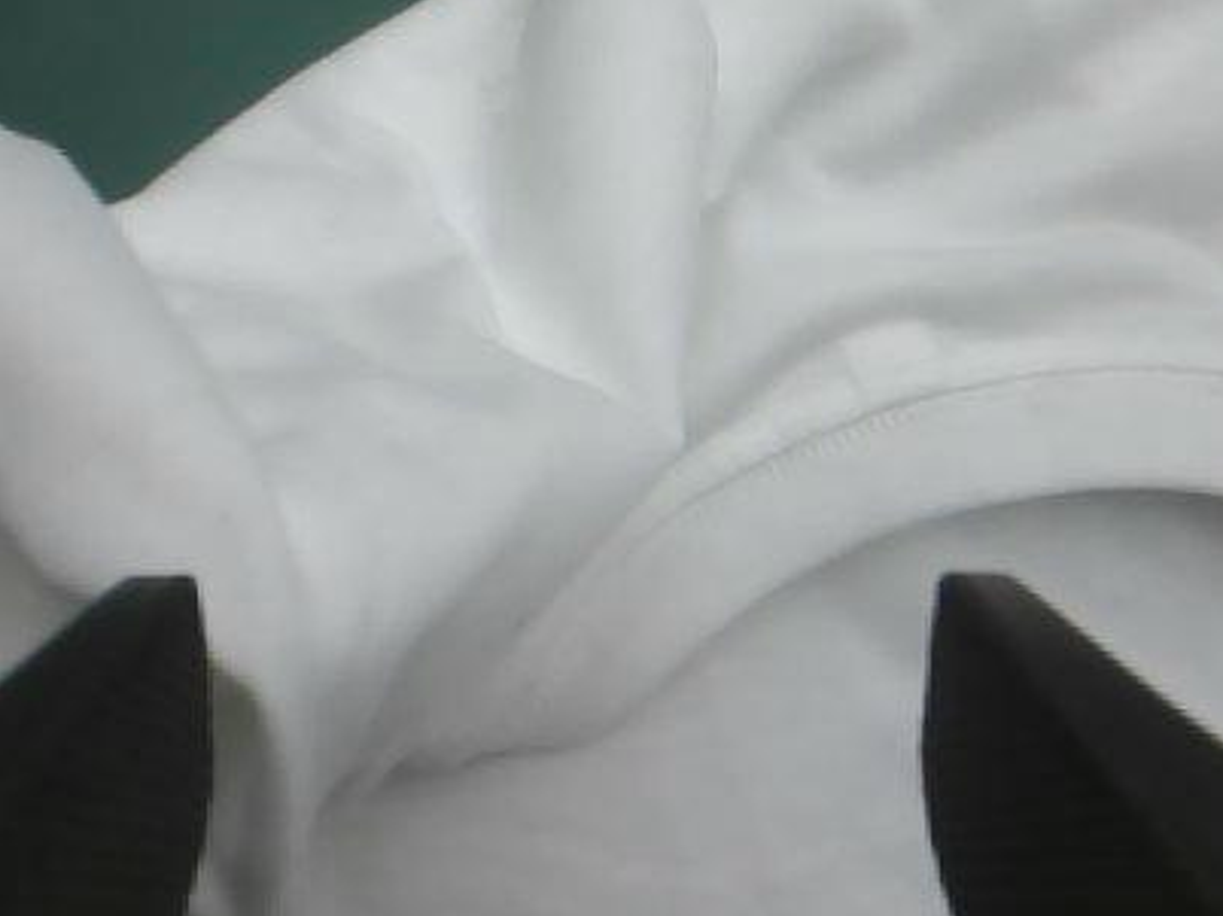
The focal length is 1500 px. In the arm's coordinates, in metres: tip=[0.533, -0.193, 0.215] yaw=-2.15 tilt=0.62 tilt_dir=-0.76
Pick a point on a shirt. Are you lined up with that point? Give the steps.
Shirt: pixel (883, 238)
Going straight down, the gripper lands at: (486, 671)
Error right in the picture ≈ 0.071 m
Error up in the picture ≈ 0.072 m
Picture right, in the arm's axes = (cos(yaw), sin(yaw)) = (cos(-2.15), sin(-2.15)) = (-0.547, -0.837)
Picture up, in the arm's axes = (-sin(yaw), cos(yaw)) = (0.837, -0.547)
Move = error right × picture right + error up × picture up = 0.071 × (-0.547, -0.837) + 0.072 × (0.837, -0.547) = (0.021, -0.099) m
New position = tip + move = (0.533, -0.193) + (0.021, -0.099) = (0.554, -0.292) m
Distance to move = √(0.021² + (-0.099)²) = 0.101 m
Lined up (within 0.02 m)? 0.101 ≥ 0.02, so no
